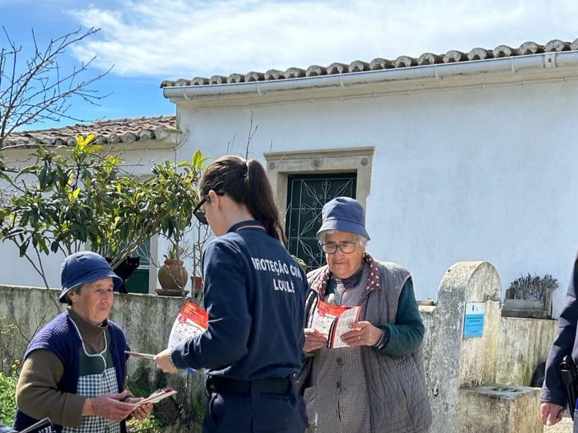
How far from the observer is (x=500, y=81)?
8.00 m

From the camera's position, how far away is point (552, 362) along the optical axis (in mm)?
3004

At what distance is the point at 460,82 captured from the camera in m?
8.25

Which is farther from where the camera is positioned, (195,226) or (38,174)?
(195,226)

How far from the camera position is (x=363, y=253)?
3.64 meters

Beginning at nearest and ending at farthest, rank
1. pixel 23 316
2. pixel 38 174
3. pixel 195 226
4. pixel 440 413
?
pixel 440 413 → pixel 38 174 → pixel 23 316 → pixel 195 226

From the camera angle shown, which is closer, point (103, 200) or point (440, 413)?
point (440, 413)

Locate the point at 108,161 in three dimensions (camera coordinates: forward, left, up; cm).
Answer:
(661, 168, 52)

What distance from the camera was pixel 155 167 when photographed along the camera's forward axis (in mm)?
6734

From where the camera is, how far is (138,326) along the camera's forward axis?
6.66 meters

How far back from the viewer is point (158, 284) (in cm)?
1046

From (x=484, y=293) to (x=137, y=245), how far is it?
312cm

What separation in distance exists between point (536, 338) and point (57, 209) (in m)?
4.45

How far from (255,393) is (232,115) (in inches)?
297

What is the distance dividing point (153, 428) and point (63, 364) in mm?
3054

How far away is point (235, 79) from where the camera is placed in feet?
31.3

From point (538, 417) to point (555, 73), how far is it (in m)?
4.10

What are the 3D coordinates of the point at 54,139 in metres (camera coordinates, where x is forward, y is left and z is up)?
(10.28, 3.39, 1.12)

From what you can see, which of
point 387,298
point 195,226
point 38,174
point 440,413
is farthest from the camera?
point 195,226

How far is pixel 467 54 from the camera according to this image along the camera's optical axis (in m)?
7.98

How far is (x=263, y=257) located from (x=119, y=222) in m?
3.82

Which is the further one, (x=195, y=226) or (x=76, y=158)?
(x=195, y=226)

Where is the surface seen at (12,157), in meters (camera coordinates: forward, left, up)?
(11.46, 4.44, 0.95)
